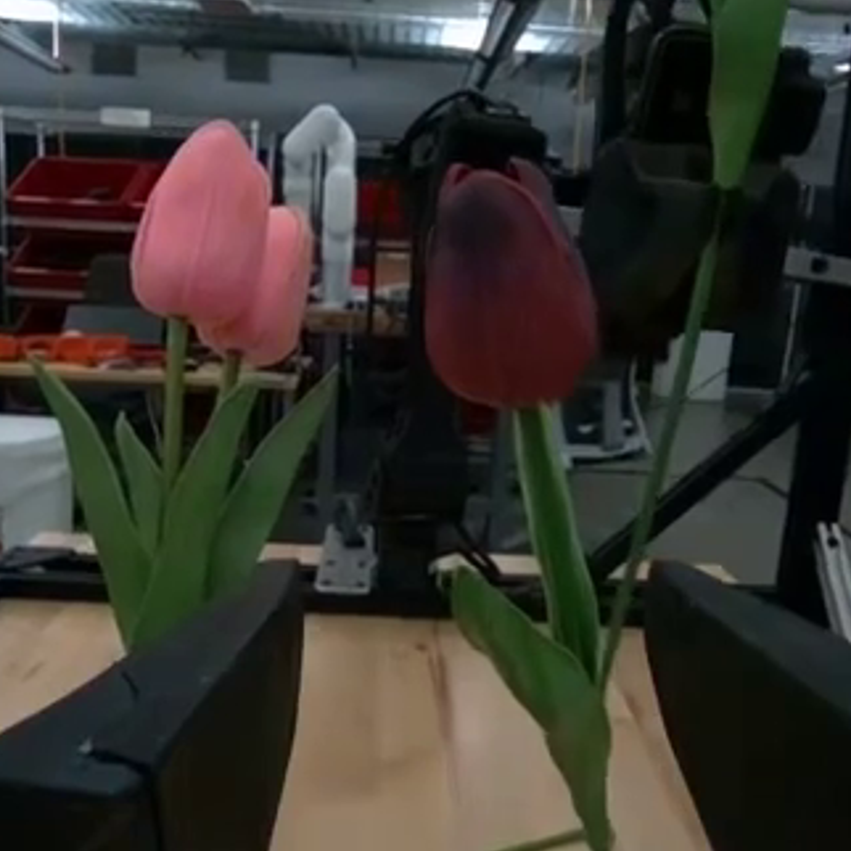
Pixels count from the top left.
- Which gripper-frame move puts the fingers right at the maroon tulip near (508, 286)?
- right: 0.007 meters / up: 0.032 meters / forward: 0.056 meters
